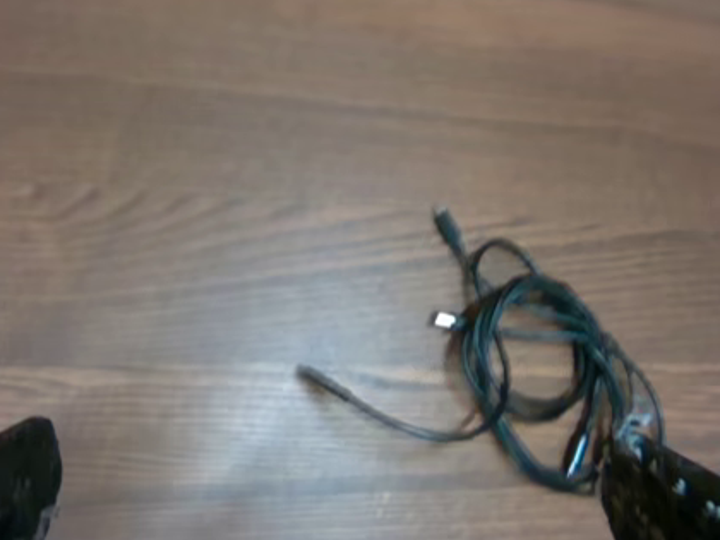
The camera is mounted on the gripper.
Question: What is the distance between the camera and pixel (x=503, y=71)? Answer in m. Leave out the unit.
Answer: 0.505

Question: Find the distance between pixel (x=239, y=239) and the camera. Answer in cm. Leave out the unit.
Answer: 38.8

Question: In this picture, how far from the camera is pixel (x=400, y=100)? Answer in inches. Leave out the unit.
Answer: 18.2

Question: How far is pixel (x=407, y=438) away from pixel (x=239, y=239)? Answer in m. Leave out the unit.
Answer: 0.178

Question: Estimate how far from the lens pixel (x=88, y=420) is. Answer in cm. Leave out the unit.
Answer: 32.8

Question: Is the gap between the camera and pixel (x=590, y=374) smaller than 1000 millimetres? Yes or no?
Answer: yes

